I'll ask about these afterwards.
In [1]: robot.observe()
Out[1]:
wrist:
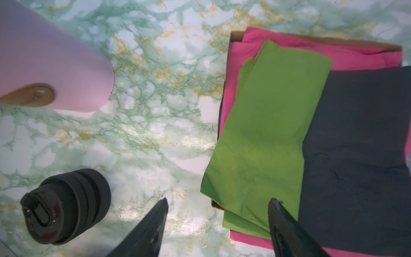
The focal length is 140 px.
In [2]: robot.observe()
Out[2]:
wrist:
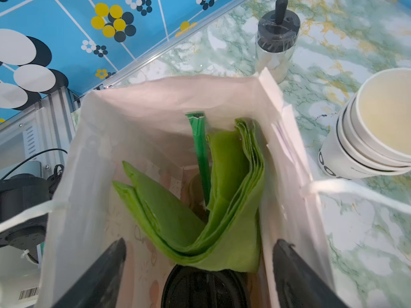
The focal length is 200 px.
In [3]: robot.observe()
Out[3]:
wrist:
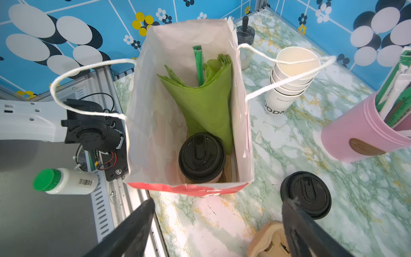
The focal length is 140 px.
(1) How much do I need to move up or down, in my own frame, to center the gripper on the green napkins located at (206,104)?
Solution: up: 1.7 centimetres
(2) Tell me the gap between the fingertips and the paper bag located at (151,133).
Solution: 14.8 centimetres
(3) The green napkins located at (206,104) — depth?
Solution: 21.2 centimetres
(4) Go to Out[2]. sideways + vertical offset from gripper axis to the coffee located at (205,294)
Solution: right: 0.8 centimetres, down: 12.6 centimetres
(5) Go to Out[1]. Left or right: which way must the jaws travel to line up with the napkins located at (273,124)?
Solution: right
